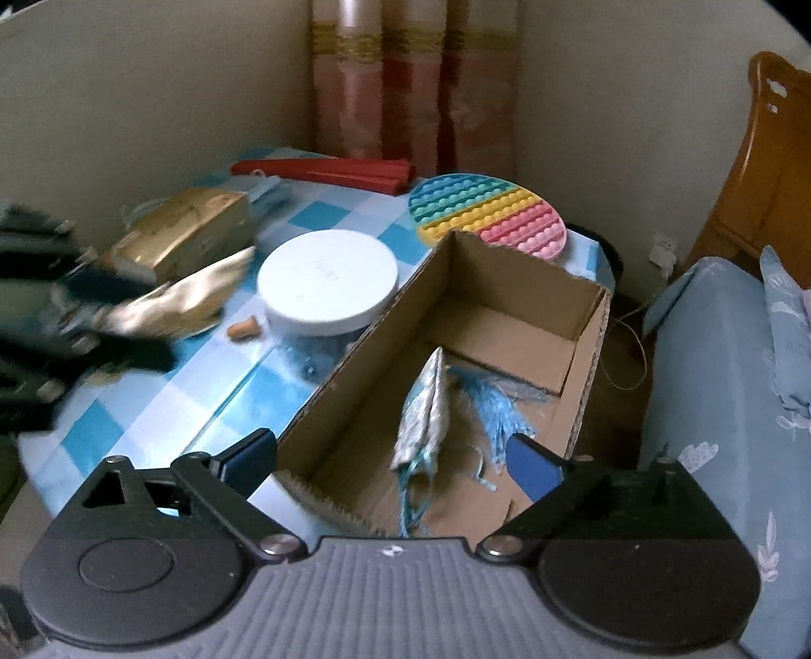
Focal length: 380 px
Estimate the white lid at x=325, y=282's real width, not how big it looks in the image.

Looks like 9.2 cm.

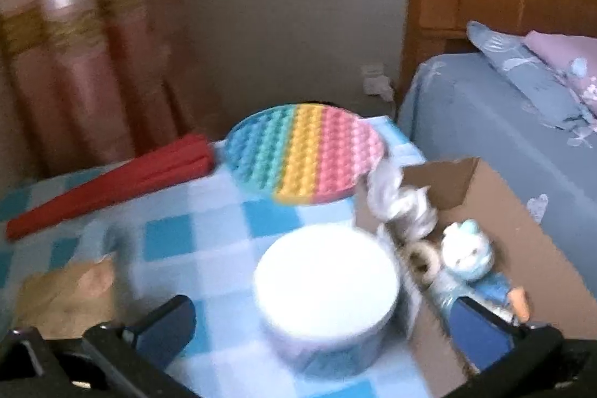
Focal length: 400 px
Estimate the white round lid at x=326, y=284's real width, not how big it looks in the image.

Looks like 9.5 cm.

